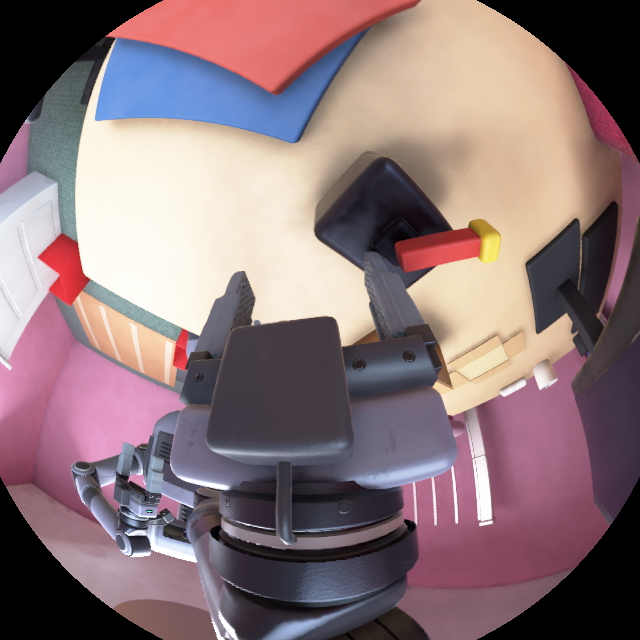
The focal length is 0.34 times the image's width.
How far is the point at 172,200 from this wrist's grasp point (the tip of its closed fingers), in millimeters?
172

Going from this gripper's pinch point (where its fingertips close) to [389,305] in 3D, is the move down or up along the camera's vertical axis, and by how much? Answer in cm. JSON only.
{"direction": "down", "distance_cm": 2.5}

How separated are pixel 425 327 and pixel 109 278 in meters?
0.431

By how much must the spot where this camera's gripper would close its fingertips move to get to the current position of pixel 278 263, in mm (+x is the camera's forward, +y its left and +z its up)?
(78, 36, 31)

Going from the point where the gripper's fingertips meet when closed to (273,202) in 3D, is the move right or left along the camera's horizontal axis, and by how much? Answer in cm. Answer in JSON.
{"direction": "left", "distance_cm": 3.4}

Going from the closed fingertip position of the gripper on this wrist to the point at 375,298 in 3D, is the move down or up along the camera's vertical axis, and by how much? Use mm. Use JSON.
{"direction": "down", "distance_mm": 19}

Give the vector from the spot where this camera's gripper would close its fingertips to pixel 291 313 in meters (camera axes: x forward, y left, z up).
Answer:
(0.141, 0.029, -0.023)

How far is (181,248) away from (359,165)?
0.700ft

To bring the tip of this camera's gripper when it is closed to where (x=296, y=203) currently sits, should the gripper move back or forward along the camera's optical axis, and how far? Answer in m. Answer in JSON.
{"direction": "forward", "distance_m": 0.025}

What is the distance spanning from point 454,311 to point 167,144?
0.420 metres

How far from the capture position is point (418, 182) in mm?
156

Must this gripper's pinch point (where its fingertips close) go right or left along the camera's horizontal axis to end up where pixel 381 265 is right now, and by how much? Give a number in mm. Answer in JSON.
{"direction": "right", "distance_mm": 49}

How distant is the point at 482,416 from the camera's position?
1624 mm

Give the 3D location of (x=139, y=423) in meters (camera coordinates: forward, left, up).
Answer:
(2.201, 2.784, -1.596)

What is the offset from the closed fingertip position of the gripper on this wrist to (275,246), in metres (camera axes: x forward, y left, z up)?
(0.061, 0.037, 0.046)

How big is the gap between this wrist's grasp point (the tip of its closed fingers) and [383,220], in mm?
68

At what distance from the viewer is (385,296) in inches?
4.21

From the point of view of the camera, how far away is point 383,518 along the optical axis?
3.6 centimetres

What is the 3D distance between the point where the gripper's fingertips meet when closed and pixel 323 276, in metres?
0.095

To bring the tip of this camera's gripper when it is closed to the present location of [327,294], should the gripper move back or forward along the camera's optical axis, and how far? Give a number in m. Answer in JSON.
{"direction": "forward", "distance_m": 0.114}
